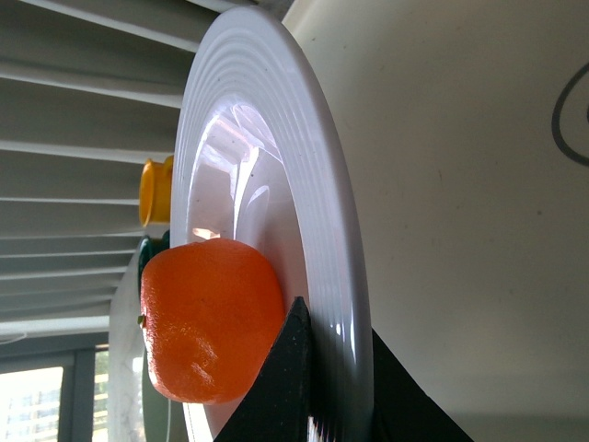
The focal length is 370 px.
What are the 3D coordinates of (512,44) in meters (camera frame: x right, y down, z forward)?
(0.072, -0.060, 0.120)

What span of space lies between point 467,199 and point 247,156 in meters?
0.10

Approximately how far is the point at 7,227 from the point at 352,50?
2.206ft

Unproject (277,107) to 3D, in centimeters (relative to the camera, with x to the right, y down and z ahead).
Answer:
(-0.4, -3.0, 9.2)

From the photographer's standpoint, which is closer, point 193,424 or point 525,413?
point 525,413

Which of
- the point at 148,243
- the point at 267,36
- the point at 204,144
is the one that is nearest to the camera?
the point at 267,36

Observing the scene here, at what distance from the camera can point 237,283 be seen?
0.472ft

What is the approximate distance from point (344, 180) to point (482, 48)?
0.338ft

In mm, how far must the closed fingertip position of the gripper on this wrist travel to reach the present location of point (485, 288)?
62

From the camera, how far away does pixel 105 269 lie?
0.93m

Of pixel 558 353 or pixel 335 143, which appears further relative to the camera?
pixel 558 353

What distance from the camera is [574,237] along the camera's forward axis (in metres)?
0.10

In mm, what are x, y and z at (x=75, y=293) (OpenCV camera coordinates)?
(-638, 199, 1060)

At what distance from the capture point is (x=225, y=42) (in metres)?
0.13

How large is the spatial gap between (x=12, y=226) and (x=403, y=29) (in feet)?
2.30

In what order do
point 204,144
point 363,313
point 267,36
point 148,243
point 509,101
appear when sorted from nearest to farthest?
point 363,313
point 267,36
point 509,101
point 204,144
point 148,243

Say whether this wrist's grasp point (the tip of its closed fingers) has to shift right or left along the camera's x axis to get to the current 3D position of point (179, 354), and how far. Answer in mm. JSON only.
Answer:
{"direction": "left", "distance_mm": 50}

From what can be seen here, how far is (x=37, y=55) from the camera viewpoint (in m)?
0.34

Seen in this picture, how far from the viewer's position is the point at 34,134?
42.4 cm

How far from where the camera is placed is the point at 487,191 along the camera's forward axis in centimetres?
12.6

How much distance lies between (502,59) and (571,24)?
20mm

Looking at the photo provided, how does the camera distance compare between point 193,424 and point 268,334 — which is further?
point 193,424

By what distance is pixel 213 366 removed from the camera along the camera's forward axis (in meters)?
0.13

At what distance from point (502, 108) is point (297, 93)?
8.4 cm

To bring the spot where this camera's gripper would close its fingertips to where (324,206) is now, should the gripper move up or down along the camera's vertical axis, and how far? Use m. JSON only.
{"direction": "up", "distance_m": 0.026}

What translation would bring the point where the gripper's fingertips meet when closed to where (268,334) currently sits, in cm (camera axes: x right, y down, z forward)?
(-1.8, 1.9, 3.7)

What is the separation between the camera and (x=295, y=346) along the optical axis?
0.08 metres
